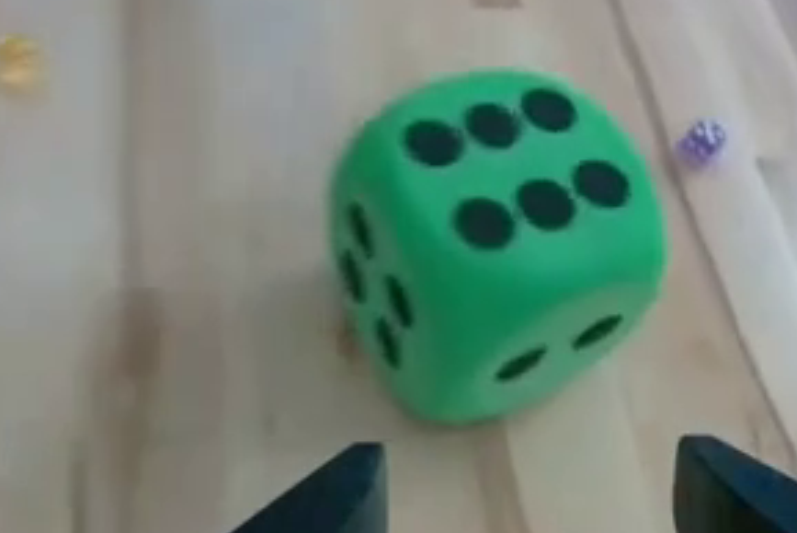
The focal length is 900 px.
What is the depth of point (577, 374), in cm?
30.9
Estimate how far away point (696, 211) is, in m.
0.359
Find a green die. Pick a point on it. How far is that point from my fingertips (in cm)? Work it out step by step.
Where the fingertips would meet: at (550, 491), depth: about 10.9 cm
Green die: at (497, 219), depth: about 23.4 cm
Forward = object depth - fingertip depth = 23.4 - 10.9 = 12.5 cm
Right of the fingertips: about -0.1 cm
Down from the fingertips: about -4.9 cm
Straight-line distance = sqrt(forward^2 + right^2 + down^2) = sqrt(12.5^2 + (-0.1)^2 + (-4.9)^2) = 13.4 cm
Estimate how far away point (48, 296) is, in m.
0.285
